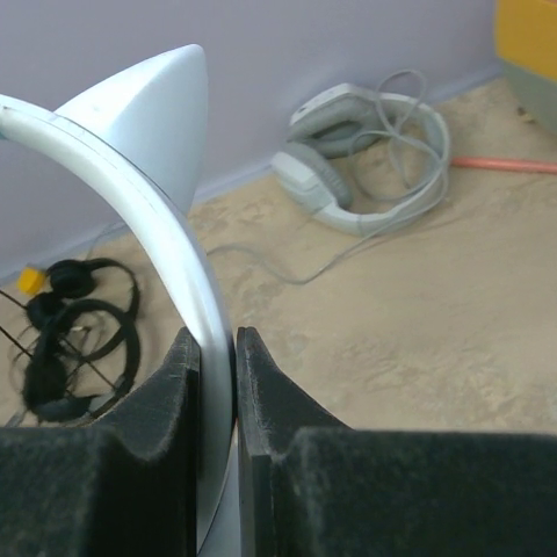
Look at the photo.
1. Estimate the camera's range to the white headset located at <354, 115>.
61.3 centimeters.
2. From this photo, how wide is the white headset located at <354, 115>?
19.0 centimeters.
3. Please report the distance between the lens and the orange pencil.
56.2 centimeters.
